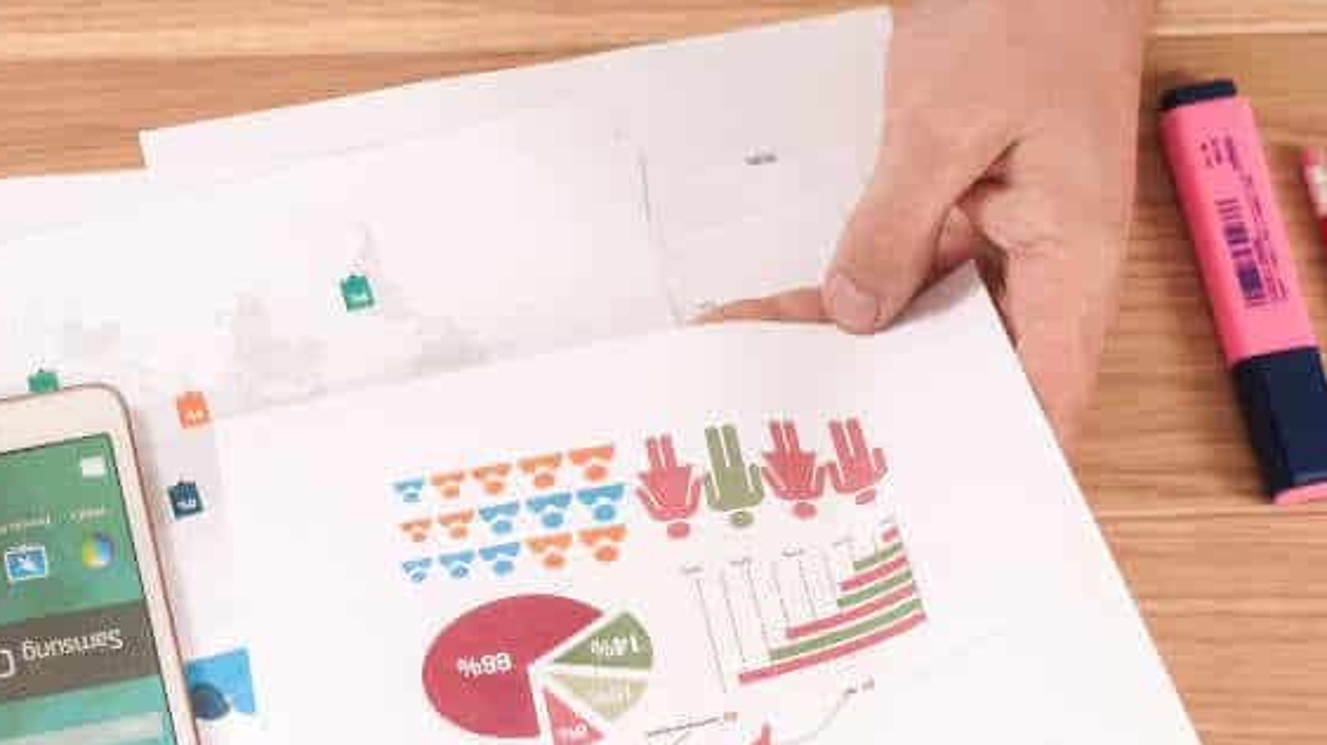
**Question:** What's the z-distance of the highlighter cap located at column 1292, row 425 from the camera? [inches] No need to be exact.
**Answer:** 30 in

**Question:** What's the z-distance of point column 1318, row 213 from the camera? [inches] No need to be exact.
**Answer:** 31 in

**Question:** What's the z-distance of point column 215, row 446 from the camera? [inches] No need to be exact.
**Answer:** 29 in

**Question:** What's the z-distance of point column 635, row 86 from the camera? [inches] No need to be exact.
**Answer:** 31 in

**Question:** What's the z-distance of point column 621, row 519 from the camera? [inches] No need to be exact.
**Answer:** 29 in

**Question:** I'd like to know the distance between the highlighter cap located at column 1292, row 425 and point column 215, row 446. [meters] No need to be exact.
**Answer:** 0.31 m

